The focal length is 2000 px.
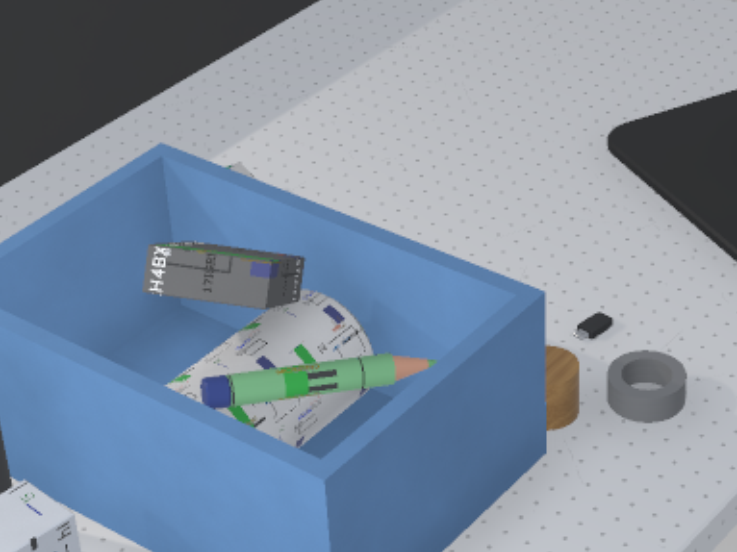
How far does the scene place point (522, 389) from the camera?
1159 mm

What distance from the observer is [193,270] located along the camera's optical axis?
44.75 inches

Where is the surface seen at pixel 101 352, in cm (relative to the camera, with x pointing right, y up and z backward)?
(-17.3, -5.0, -130.4)

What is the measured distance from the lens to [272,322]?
1.201m

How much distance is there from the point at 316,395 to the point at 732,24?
639 mm

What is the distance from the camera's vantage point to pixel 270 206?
1244mm

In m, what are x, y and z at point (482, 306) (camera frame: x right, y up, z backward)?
(0.066, -0.018, -1.165)

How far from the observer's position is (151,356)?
1.308m

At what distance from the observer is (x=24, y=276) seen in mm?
1222

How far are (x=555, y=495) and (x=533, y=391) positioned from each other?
0.064 m

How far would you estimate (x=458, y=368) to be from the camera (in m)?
1.090

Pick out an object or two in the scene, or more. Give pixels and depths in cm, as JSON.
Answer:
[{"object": "box", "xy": [224, 274], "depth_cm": 113.4}, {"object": "marker", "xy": [308, 379], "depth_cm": 114.1}]

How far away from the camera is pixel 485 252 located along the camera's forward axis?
4.567 ft
